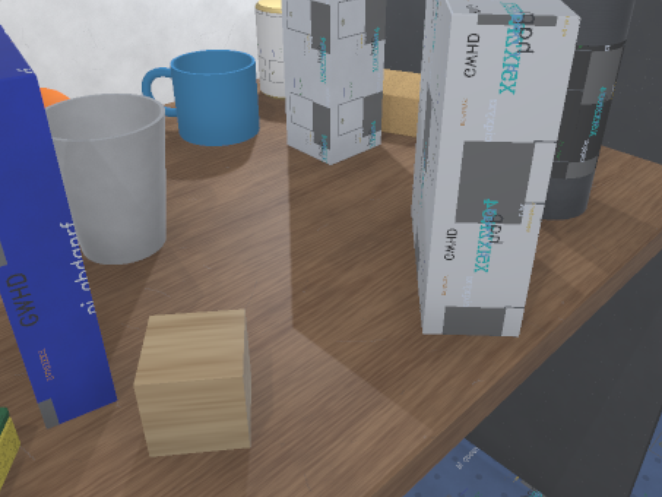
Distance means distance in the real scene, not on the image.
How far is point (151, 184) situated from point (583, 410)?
754 mm

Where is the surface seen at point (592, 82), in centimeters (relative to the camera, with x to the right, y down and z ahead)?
(19.8, -12.6, 46.5)

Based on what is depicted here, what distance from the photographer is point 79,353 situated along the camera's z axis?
1.118ft

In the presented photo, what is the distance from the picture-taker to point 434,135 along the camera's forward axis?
0.367 meters

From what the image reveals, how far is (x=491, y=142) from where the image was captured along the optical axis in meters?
0.336

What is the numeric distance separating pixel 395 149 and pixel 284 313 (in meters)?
0.281

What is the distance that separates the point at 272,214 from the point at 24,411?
0.247m

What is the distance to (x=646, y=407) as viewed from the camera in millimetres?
855

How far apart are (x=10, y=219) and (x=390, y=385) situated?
8.70 inches

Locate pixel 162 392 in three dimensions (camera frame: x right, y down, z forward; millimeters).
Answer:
(-81, 69, 314)

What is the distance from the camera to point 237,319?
0.349 m

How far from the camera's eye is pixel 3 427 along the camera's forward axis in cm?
32.5

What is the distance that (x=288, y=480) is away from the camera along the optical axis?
32.6 cm

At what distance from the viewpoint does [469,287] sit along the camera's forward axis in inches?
15.39
